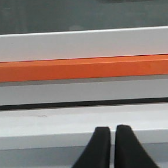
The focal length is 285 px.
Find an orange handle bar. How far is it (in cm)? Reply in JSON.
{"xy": [66, 69], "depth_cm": 38.8}
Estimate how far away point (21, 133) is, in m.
0.38
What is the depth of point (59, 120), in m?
0.40
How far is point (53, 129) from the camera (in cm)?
38.0
